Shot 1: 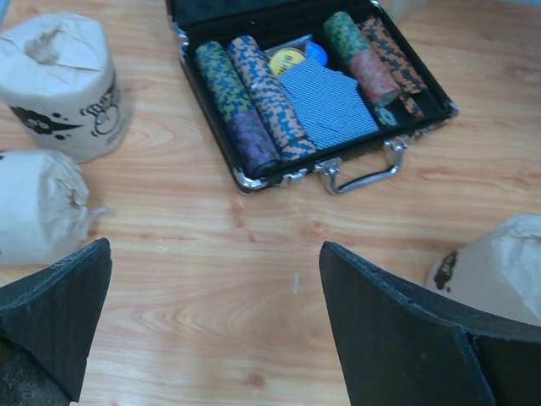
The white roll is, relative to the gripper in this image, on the left.
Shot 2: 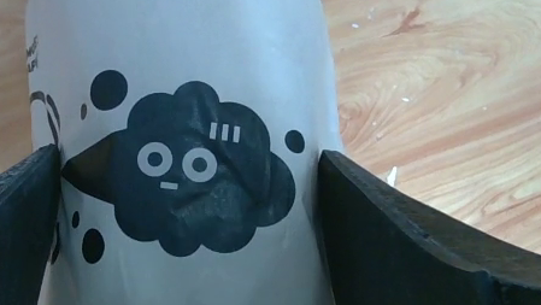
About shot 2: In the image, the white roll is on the left.
